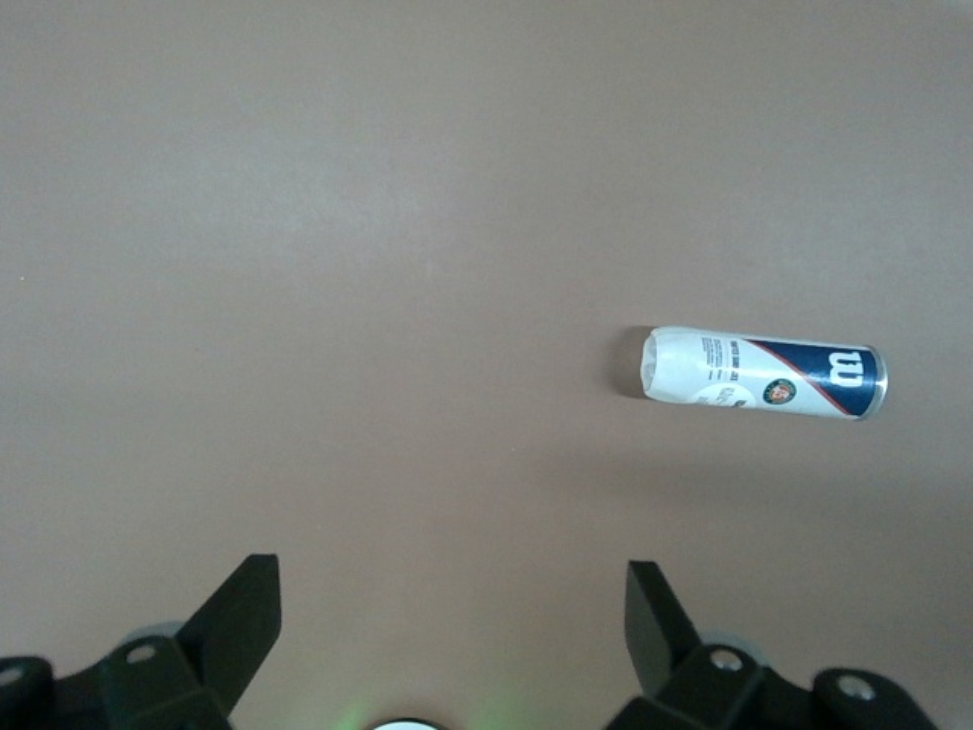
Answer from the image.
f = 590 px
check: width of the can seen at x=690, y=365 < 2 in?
No.
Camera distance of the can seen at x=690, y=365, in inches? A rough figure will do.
It's 22 in away.
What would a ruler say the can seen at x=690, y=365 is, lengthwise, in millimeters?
I make the can seen at x=690, y=365 about 225 mm.
